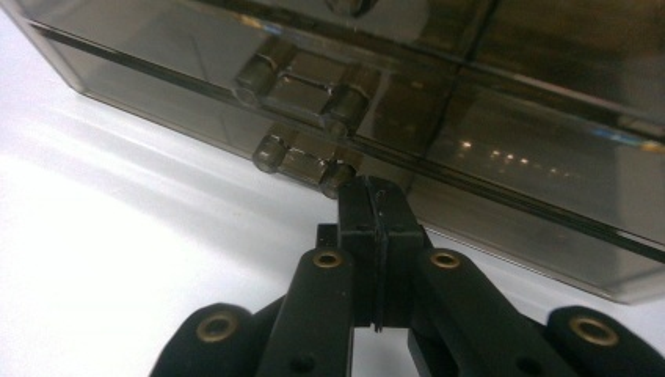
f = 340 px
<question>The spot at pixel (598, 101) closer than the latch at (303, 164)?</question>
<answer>Yes.</answer>
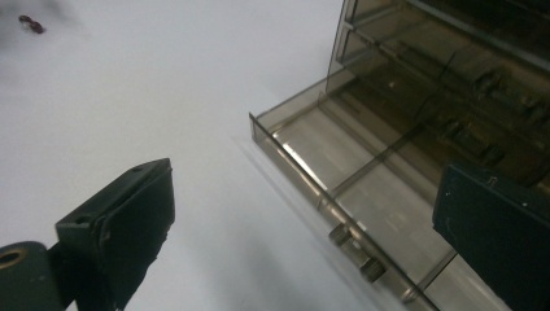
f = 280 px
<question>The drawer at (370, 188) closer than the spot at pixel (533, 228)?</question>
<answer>No.</answer>
